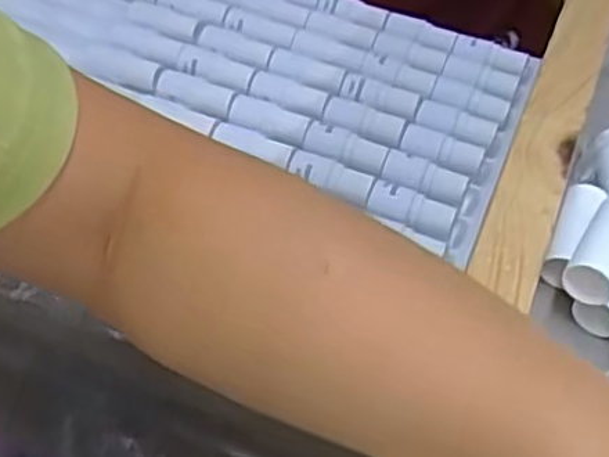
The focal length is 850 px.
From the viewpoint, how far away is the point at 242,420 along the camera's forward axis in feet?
2.06

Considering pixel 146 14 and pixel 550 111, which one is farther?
pixel 146 14

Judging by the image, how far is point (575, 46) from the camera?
1.408 ft

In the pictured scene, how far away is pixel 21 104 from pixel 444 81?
432 mm

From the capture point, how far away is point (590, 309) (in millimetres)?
340

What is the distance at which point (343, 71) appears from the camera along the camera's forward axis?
62.1 cm

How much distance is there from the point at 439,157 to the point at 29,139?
1.215 ft

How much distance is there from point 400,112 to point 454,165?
58 mm

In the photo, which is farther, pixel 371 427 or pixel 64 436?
pixel 64 436

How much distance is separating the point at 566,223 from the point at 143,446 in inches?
16.68

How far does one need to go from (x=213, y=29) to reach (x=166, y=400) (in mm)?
277

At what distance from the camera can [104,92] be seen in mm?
285

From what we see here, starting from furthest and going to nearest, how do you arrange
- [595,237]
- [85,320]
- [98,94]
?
[85,320], [595,237], [98,94]

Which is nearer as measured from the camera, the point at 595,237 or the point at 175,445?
the point at 595,237

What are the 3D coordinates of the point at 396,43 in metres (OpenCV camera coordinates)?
(0.070, -0.141, 0.646)

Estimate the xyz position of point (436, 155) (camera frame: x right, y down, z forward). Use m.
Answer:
(0.089, -0.049, 0.570)

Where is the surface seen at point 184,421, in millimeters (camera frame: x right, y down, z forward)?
(-90, 146, 643)

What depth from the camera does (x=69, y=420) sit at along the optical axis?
2.278ft

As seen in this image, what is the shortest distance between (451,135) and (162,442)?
32.1 cm

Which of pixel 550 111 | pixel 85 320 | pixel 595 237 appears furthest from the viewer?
pixel 85 320

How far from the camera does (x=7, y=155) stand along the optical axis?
236 mm

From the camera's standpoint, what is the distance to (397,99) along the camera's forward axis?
1.980 ft

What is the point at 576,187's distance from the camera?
0.38 metres
